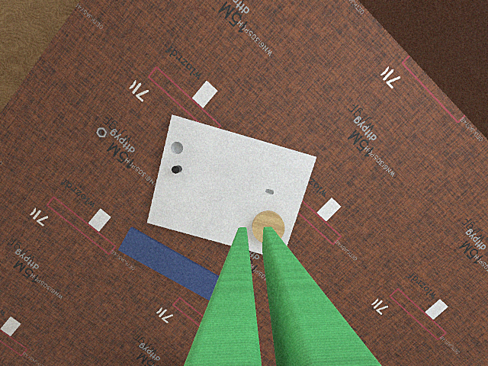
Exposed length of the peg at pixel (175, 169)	1.0 centimeters
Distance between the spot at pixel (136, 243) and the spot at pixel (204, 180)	10.9 centimeters
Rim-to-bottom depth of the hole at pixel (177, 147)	0.9 centimeters
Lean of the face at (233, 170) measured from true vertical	90 degrees
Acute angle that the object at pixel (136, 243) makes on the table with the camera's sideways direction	31 degrees
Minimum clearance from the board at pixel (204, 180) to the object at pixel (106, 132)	6.4 centimeters
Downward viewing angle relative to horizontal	81 degrees
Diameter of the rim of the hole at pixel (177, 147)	1.3 centimeters
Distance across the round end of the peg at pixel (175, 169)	0.8 centimeters
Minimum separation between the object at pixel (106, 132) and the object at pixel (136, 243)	10.1 centimeters
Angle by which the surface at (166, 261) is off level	0 degrees
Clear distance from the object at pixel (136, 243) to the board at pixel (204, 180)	2.0 centimeters
